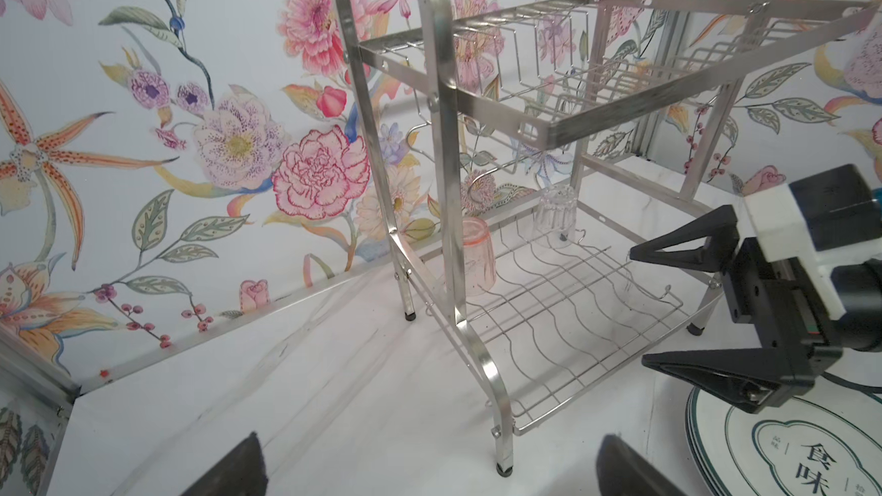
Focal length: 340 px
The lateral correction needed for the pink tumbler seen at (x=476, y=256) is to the right.
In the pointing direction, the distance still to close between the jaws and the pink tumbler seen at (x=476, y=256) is 0.321 metres.
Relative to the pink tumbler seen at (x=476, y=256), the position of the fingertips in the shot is lower.
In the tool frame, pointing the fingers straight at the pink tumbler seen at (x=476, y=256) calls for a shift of 0.062 metres to the right and 0.096 metres down.
